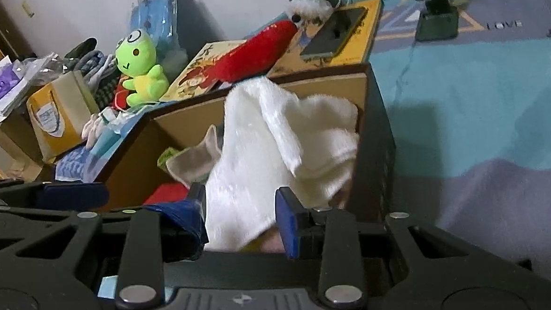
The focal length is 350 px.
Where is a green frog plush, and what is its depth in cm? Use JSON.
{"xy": [135, 53], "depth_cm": 78.1}
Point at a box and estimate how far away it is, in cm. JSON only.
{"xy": [61, 107], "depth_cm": 83.8}
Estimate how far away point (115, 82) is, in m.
1.032
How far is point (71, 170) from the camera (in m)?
0.814
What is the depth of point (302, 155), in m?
0.268
